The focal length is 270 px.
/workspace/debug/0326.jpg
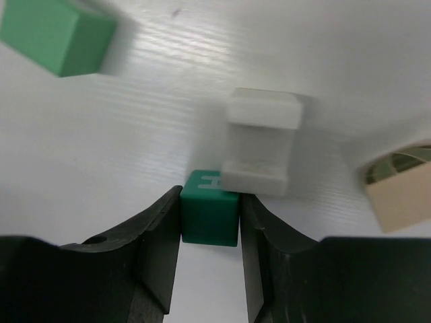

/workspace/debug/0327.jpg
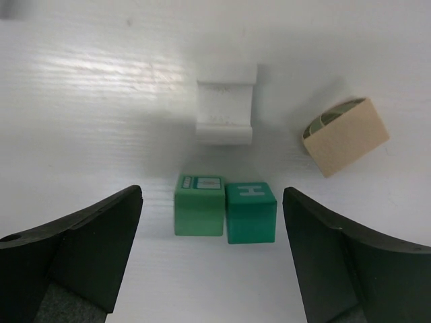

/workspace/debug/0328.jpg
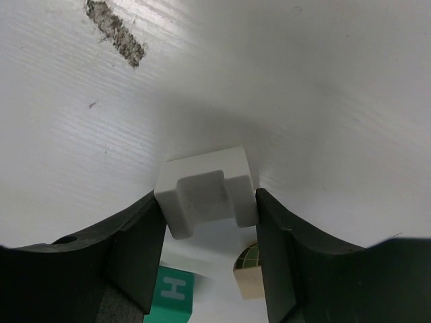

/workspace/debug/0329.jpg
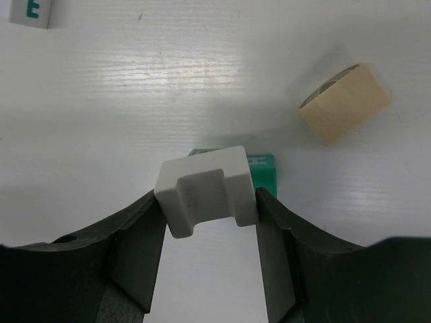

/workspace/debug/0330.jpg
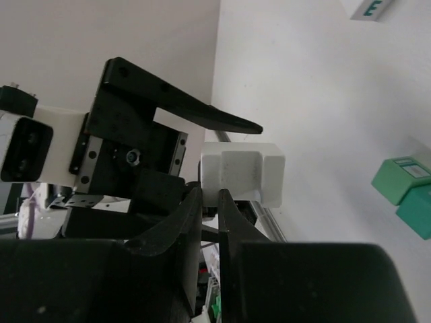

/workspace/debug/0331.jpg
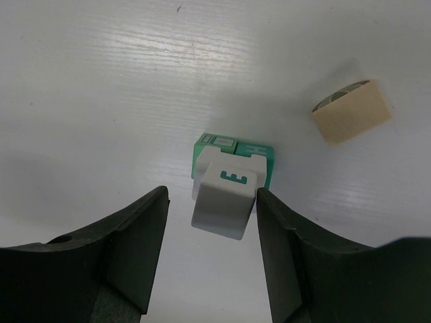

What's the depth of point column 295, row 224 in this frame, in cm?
Roughly 9.1 cm from the viewpoint.
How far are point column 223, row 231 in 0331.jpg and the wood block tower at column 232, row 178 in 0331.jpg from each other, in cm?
About 2.9 cm.
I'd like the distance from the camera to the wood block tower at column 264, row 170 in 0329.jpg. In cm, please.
16.6 cm from the camera.
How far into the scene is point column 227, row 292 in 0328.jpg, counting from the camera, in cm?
Around 19.9 cm.
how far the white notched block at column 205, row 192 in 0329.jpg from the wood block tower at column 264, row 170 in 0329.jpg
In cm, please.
5.1 cm or so.
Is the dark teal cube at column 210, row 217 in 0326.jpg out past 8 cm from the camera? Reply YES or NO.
YES
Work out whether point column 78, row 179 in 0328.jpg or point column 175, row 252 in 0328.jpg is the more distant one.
Point column 175, row 252 in 0328.jpg, I'd say.
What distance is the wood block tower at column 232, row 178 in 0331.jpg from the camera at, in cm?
It's about 14.8 cm away.
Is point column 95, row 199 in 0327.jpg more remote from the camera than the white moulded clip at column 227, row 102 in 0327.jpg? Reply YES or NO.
YES
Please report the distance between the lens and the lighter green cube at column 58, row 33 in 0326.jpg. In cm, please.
Its depth is about 10.5 cm.
